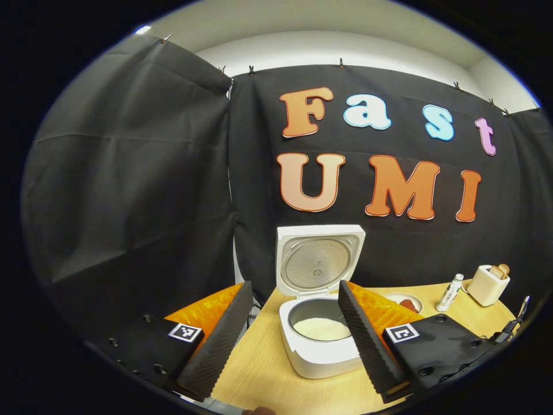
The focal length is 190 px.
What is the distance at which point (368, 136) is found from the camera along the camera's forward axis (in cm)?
73.4

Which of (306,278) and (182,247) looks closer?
(306,278)

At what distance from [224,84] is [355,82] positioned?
777mm

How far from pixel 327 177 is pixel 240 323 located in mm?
818

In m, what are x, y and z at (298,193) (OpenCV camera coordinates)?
(0.110, -0.080, 0.912)

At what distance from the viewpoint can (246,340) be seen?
1.457 ft

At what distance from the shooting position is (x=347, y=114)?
75.3cm

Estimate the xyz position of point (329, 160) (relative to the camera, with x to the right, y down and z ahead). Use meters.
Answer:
(0.249, -0.254, 0.819)

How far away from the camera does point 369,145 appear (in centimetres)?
73.9

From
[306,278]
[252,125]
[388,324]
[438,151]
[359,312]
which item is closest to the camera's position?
[388,324]

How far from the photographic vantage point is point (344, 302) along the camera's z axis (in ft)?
0.40

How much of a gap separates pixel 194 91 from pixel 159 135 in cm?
36.1

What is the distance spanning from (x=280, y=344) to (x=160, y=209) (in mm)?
670

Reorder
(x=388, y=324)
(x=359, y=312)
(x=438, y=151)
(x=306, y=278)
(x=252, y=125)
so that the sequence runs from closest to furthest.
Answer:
(x=388, y=324)
(x=359, y=312)
(x=306, y=278)
(x=438, y=151)
(x=252, y=125)

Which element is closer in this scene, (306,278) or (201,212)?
(306,278)

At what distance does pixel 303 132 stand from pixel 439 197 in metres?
0.78

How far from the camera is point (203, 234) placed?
0.82 meters

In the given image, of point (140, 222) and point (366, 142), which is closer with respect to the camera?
point (140, 222)

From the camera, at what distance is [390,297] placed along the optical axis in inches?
23.47

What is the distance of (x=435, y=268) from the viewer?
65.7 cm

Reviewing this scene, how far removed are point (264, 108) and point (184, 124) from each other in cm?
47.2

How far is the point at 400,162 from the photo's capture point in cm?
69.0

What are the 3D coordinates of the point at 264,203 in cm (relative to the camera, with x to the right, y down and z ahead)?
(-6.9, -2.7, 101.2)
